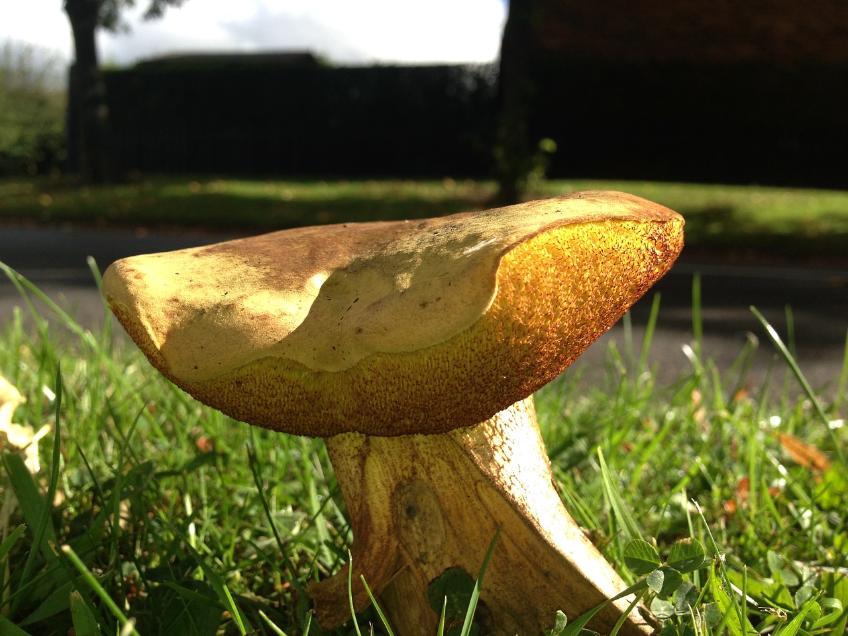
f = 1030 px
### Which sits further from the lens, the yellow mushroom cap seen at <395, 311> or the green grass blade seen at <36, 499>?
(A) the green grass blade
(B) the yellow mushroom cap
(A)

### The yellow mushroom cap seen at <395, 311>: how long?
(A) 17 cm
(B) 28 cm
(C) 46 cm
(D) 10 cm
(D)

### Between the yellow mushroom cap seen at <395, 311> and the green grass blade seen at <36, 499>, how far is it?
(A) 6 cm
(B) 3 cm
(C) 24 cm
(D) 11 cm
(D)

